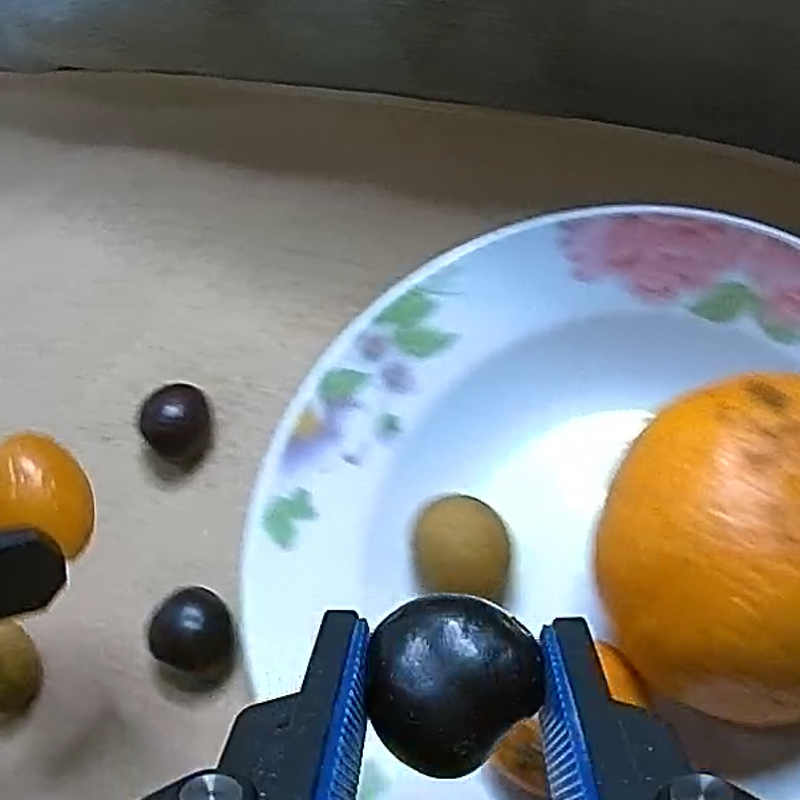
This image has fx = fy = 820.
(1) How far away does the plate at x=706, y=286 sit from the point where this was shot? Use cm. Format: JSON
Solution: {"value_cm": 19.9}
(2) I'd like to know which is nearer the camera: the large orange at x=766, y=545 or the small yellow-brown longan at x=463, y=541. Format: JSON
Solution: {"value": "large orange"}
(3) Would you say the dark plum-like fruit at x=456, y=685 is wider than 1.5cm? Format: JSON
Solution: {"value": true}
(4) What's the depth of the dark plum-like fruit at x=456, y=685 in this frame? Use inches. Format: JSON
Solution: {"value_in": 4.3}
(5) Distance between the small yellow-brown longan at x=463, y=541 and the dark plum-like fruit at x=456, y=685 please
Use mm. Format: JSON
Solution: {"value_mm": 78}
